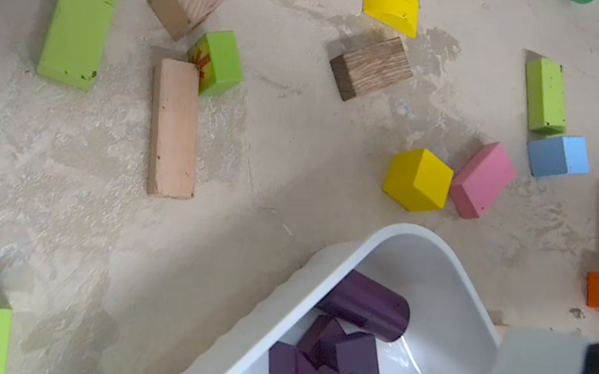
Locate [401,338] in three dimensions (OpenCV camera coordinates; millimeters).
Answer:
(65, 96, 359)

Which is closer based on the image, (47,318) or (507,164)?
(47,318)

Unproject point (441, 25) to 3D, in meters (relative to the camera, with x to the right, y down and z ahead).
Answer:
(0.112, -0.125, 0.420)

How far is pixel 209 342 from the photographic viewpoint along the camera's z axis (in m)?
0.28

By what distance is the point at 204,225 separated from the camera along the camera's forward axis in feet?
0.94

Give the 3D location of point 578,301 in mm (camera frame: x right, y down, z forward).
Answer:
(231, 90, 473)

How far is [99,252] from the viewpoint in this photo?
250mm

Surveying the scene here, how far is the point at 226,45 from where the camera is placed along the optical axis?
0.28 metres

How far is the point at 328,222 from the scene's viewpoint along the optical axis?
33.6 cm

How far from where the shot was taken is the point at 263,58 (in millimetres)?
320

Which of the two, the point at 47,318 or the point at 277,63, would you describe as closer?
the point at 47,318

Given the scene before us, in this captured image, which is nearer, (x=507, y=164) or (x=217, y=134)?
(x=217, y=134)

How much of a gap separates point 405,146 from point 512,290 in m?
0.14

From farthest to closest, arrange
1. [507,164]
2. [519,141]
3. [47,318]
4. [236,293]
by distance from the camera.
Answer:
[519,141] → [507,164] → [236,293] → [47,318]

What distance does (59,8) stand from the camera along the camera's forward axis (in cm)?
23.6

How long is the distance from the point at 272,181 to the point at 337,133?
6.3 centimetres

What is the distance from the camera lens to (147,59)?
0.28 metres

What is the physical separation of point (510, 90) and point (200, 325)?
1.096 feet

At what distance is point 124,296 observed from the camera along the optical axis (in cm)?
25.5

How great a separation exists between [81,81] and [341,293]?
185 millimetres

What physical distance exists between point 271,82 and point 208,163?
0.07 m

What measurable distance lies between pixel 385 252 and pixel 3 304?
0.713 feet

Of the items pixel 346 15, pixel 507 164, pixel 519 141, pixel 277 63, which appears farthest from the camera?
pixel 519 141
